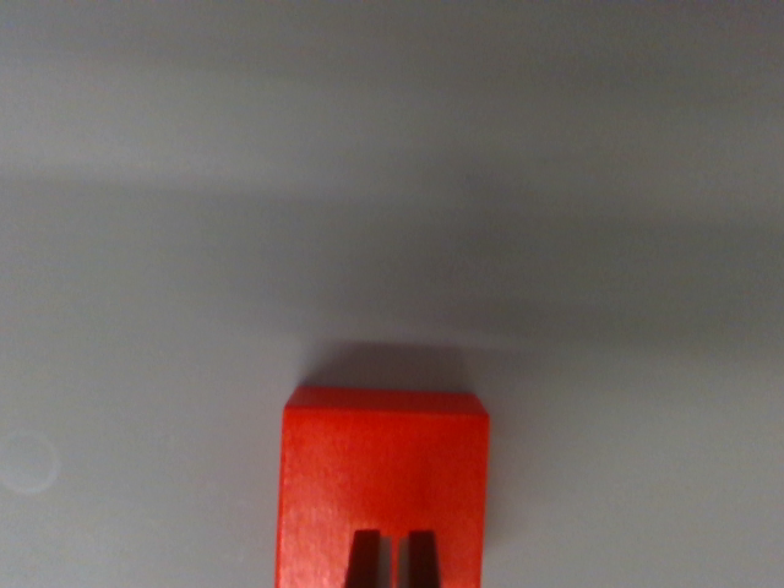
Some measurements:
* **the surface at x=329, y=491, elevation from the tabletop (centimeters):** 2.0
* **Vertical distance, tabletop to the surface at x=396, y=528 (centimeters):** 2.1
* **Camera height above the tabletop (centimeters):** 17.4
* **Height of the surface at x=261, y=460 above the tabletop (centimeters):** 0.0
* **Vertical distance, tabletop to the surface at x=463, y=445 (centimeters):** 1.9
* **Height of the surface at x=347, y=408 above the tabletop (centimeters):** 1.9
